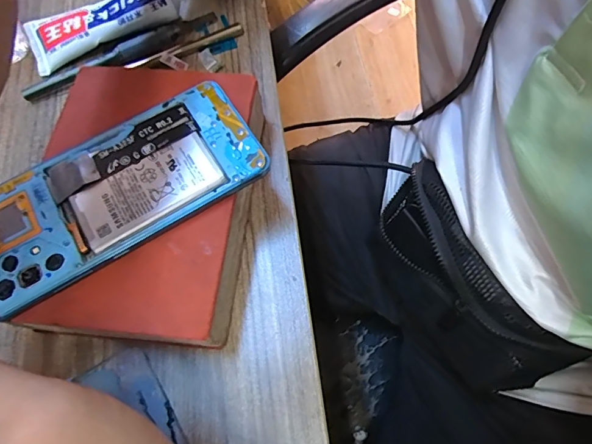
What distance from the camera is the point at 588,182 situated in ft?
0.659

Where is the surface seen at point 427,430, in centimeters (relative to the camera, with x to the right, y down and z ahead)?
(11.8, 18.7, 36.1)

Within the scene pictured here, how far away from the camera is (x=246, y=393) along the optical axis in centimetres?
22.3

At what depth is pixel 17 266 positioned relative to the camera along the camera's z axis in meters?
0.211

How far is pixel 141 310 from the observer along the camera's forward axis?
20.5 cm

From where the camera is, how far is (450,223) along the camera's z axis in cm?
30.1

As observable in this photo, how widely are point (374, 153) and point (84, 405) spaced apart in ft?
1.184

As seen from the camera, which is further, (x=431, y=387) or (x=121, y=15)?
(x=431, y=387)

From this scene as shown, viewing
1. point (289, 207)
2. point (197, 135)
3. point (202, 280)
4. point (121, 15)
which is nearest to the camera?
point (202, 280)

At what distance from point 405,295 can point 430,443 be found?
0.129 metres

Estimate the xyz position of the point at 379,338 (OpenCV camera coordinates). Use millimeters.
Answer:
(100, 139, 484)

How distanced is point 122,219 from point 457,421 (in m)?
0.322

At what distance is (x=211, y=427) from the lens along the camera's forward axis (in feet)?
0.713

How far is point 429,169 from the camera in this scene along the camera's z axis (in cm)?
33.1

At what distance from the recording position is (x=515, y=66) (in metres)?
0.232

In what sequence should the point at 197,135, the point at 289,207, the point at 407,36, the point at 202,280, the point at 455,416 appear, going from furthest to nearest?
the point at 407,36 → the point at 455,416 → the point at 289,207 → the point at 197,135 → the point at 202,280

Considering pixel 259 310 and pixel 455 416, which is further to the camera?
pixel 455 416

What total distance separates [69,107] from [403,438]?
37.8 centimetres

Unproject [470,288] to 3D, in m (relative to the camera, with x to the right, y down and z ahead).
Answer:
(0.131, 0.050, 0.300)

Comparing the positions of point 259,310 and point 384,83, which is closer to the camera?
point 259,310

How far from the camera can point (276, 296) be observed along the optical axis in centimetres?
24.2

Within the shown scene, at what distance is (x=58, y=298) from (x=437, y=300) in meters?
0.268
